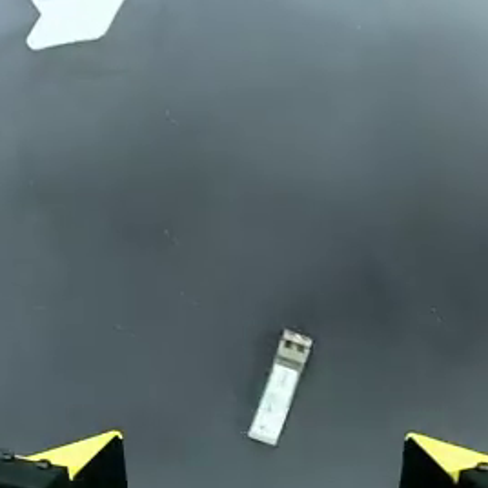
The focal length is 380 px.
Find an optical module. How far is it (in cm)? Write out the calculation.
Position in the image: (283, 386)
Opposite edges: (262, 441), (299, 334)
Span in pixels = √((299 - 262)² + (441 - 334)²) = 113 px
Real span ≈ 5.7 cm
Depth = focal length × real span / span in pixels = 380 × 5.7 / 113 = 19.2 cm
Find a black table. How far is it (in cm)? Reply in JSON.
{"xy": [208, 128], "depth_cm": 20.9}
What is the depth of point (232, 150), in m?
0.21
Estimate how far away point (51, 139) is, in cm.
21.7
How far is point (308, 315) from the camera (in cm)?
19.2
